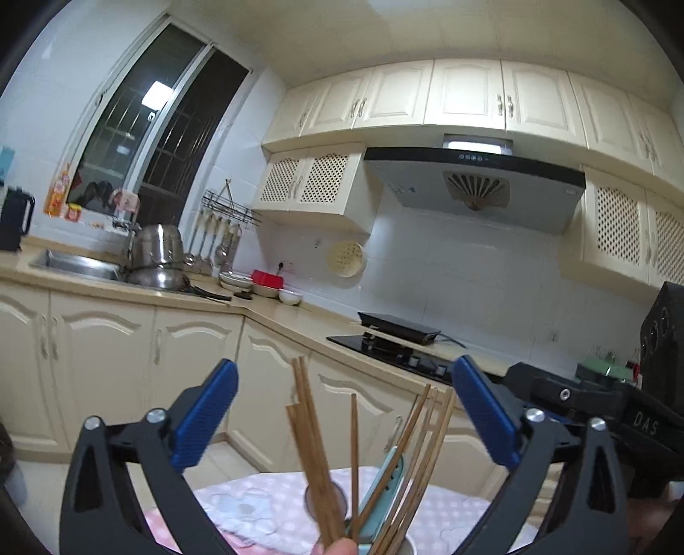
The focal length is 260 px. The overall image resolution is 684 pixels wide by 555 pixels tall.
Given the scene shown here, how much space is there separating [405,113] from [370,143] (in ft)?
0.925

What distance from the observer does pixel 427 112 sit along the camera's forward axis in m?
0.956

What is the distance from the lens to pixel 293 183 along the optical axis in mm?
1477

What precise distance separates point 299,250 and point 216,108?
45.85 inches

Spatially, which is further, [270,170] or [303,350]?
[270,170]

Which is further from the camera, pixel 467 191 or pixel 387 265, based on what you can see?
pixel 387 265

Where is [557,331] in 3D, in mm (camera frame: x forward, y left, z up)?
(930, -1006, -217)

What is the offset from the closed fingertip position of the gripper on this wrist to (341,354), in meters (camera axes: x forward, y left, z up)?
(0.720, 0.009, -0.193)

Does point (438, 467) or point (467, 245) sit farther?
point (467, 245)

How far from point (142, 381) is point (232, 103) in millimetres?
1679

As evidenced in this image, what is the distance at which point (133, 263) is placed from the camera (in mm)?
882

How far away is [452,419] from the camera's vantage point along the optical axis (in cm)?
63.9

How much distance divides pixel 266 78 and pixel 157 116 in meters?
0.824

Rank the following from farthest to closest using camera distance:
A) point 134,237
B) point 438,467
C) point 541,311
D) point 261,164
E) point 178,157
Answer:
point 261,164
point 178,157
point 541,311
point 134,237
point 438,467

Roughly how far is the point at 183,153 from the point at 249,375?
1.322 metres

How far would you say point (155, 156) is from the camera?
3.520 ft

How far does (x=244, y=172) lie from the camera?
5.013 ft

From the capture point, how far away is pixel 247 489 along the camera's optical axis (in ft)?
0.836

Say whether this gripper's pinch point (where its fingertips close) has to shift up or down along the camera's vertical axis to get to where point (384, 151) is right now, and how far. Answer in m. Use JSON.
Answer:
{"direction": "up", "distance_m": 0.582}

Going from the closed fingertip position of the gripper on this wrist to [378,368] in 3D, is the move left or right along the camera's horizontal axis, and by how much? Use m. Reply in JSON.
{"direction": "right", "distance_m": 0.103}

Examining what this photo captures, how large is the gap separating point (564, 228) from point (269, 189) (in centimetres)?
171.1

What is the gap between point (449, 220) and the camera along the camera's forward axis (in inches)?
50.79

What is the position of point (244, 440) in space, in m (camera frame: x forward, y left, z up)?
(1.060, 0.489, -0.761)

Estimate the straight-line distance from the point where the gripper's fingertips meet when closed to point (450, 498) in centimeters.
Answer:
40.4

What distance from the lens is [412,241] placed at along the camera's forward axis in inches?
54.51

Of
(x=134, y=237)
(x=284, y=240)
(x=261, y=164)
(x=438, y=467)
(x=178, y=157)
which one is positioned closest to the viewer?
(x=438, y=467)

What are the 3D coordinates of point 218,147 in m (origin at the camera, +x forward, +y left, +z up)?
(1.338, 0.783, 0.864)
